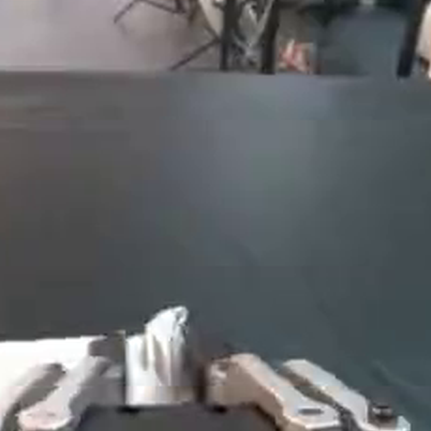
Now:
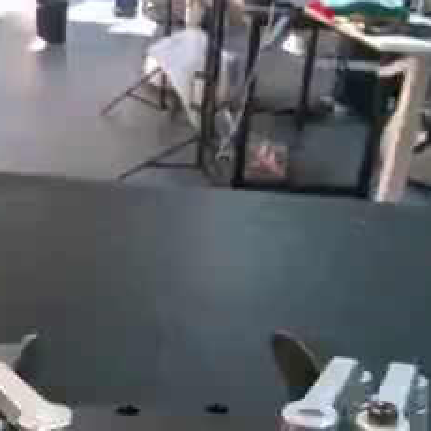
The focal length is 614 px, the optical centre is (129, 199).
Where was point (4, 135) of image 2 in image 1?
[13, 52]
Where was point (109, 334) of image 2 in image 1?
[186, 268]
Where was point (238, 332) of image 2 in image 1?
[362, 255]
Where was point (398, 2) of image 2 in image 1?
out of view
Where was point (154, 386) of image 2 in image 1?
[263, 340]
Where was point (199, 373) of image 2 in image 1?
[322, 317]
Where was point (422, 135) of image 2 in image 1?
out of view
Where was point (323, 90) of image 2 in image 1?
out of view
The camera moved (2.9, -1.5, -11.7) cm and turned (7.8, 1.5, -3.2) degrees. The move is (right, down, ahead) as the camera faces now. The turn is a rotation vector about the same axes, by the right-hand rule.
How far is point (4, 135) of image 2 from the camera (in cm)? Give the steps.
In image 1: (13, 52)
Lens distortion: small
With the camera's turn undone = (13, 52) rotated by (-7.8, -1.5, 3.2) degrees = (5, 131)
Parallax in y = 131 - 135 = -4 px, too small to triangulate
Depth by eye: about 321.1 cm
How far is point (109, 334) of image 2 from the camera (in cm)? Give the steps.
In image 1: (186, 268)
Lens distortion: small
With the camera's turn undone = (186, 268) rotated by (-7.8, -1.5, 3.2) degrees = (165, 357)
Parallax in x = 165 - 109 = 56 px
Pixels from centre = 165 - 129 = 36 px
Depth = (focal length * move right - pixels from centre * move ahead) / parallax = (614 * 2.9 - 36 * (-11.7)) / 56 = (1780.6 - (-421.2)) / 56 = 2201.8 / 56 = 39.3 cm
